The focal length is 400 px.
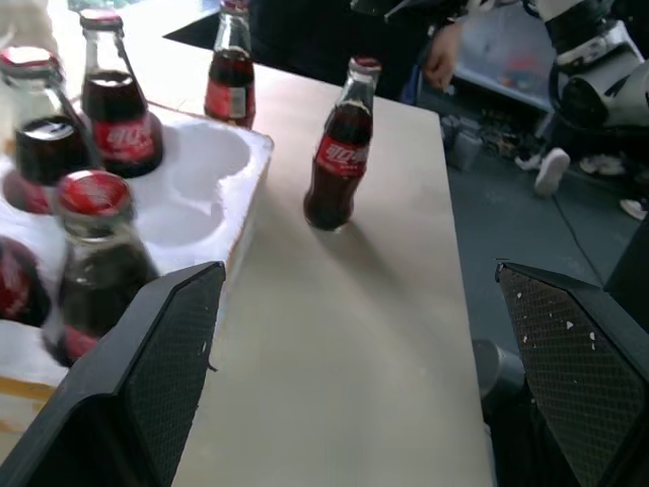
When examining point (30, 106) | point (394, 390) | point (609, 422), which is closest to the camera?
point (609, 422)

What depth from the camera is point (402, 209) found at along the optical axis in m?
0.489

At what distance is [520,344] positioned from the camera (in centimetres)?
9.2

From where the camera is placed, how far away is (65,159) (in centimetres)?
23.3

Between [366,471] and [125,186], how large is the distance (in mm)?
236

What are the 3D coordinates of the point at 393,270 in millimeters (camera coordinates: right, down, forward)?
(72, 25, 414)

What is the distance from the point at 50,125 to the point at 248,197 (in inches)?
4.95

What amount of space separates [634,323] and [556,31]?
0.430 metres

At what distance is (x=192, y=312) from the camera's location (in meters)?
0.081

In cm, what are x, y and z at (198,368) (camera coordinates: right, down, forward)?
(-2.6, 2.5, 8.2)

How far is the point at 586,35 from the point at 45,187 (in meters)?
0.470

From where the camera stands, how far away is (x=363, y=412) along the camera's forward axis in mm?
298

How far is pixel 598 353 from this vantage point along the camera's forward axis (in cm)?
6.6

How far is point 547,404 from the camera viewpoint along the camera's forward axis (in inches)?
3.20

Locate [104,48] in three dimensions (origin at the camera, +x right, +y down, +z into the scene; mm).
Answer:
(-152, -137, 272)

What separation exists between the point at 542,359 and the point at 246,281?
29.6 centimetres

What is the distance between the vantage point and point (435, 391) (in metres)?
0.327

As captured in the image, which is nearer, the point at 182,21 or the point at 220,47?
the point at 220,47

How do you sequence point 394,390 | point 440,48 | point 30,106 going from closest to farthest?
point 30,106 → point 394,390 → point 440,48

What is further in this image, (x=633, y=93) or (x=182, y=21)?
(x=182, y=21)

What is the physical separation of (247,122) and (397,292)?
243mm

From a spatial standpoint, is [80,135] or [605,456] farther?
[80,135]

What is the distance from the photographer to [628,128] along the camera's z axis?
386 millimetres
